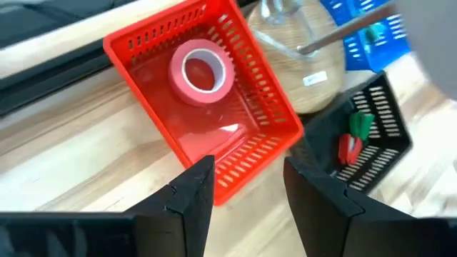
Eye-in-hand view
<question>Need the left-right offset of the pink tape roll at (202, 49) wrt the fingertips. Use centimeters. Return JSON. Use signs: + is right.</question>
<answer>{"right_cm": -4}</answer>
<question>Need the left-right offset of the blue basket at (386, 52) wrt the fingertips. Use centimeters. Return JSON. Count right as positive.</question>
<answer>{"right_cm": 21}</answer>
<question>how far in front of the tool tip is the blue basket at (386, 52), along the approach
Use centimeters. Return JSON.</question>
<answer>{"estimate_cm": 24}</answer>
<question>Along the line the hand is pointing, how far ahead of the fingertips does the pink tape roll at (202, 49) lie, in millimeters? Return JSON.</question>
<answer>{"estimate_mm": 139}</answer>
